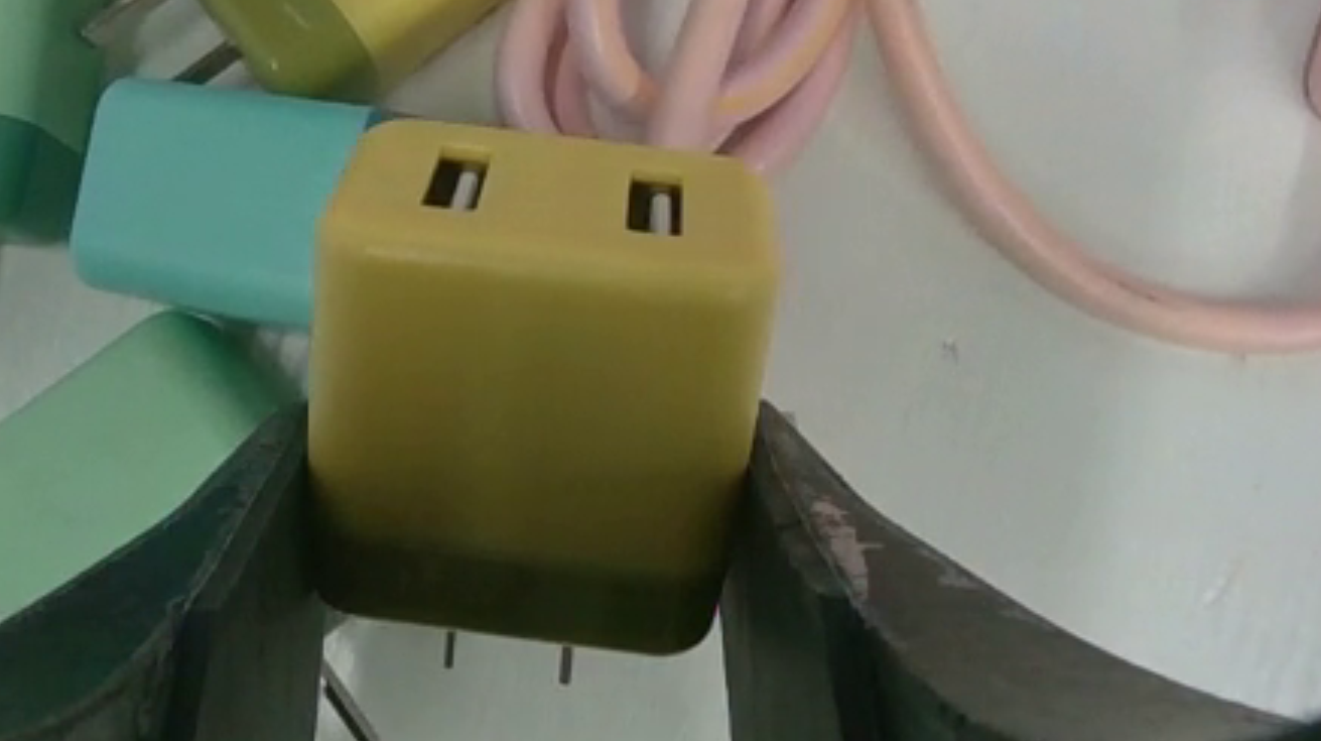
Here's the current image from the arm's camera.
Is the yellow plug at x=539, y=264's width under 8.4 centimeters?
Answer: yes
